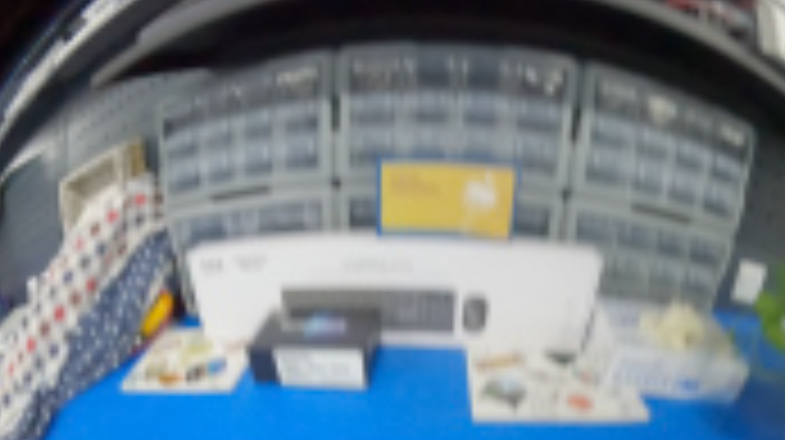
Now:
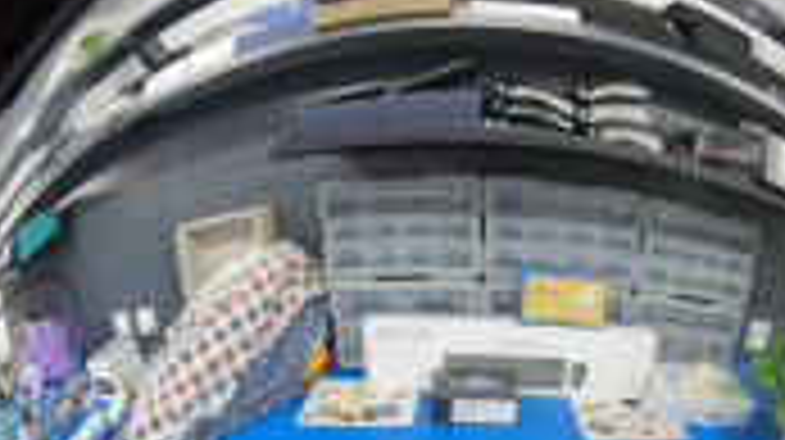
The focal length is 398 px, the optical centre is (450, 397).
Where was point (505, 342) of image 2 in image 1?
[361, 266]
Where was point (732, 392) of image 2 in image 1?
[717, 350]
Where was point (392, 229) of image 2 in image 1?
[230, 134]
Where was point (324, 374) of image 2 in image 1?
[170, 325]
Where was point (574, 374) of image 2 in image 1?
[467, 311]
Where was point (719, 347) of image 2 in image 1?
[698, 287]
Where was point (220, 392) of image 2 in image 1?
[52, 357]
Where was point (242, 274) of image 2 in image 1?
[90, 218]
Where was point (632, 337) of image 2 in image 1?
[561, 258]
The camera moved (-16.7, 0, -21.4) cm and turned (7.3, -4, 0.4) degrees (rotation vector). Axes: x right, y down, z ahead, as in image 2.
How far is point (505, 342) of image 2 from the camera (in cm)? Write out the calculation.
In image 1: (361, 266)
Lens distortion: too large to triangulate
Depth: about 67.3 cm
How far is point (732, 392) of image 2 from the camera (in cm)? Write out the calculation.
In image 1: (717, 350)
Lens distortion: too large to triangulate
Depth: about 61.9 cm
